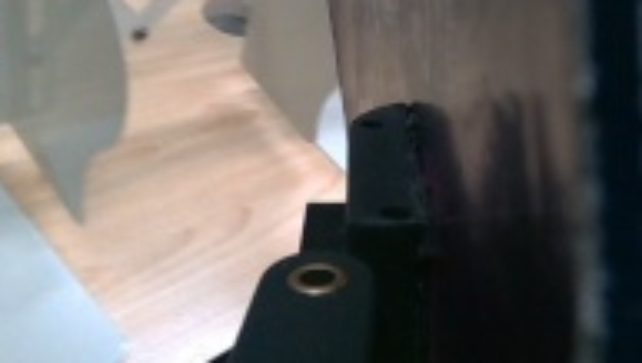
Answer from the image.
am i right that the spot at (204, 291) is further from camera than the spot at (114, 98)
True or false?
True
How far is the spot at (38, 281) located from the spot at (204, 291)? A rough figure will do.
7 cm
Which is at less depth: the spot at (304, 131) or the spot at (131, 311)?
The spot at (131, 311)
Give me the difference in range between the spot at (144, 34) and the spot at (38, 281), the first being farther. A rough figure will do.
5 cm
How far is the spot at (304, 131) from the spot at (114, 98)? A rough figure will do.
16 cm
Estimate how far from the lens the spot at (128, 254) is. A rough figure will do.
35 cm
